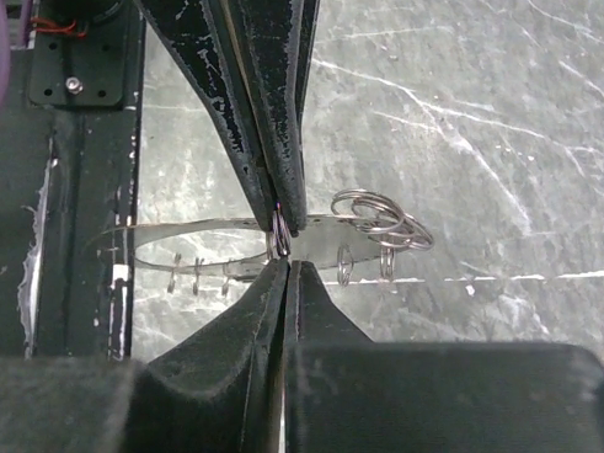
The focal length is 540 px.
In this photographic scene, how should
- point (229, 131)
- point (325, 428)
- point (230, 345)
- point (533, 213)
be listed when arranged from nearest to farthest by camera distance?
point (325, 428)
point (230, 345)
point (229, 131)
point (533, 213)

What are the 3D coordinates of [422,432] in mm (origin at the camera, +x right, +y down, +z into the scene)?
(7, 12, 31)

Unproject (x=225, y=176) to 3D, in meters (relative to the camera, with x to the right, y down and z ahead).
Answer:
(-0.059, -0.039, 0.417)

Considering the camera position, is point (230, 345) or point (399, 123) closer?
point (230, 345)

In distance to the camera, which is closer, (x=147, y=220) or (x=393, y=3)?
(x=147, y=220)

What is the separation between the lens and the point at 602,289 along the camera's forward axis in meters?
0.427

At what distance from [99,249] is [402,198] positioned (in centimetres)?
23.5

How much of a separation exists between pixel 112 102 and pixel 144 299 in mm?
154

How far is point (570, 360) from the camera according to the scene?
34mm

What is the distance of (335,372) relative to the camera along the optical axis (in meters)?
0.033

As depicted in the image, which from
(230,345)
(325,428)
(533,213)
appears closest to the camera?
(325,428)

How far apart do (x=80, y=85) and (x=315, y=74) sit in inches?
7.35

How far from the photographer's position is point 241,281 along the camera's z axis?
40.0 cm

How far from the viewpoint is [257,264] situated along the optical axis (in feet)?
1.326

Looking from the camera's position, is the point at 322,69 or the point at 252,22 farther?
the point at 322,69

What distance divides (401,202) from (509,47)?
18.4cm

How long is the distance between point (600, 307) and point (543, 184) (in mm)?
108

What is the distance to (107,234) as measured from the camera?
397 millimetres

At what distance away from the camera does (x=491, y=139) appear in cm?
44.7

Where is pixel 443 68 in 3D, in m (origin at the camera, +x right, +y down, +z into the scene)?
(0.124, -0.138, 0.459)

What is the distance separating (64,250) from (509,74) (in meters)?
0.395

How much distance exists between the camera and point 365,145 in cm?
43.5

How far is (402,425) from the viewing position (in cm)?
3.1
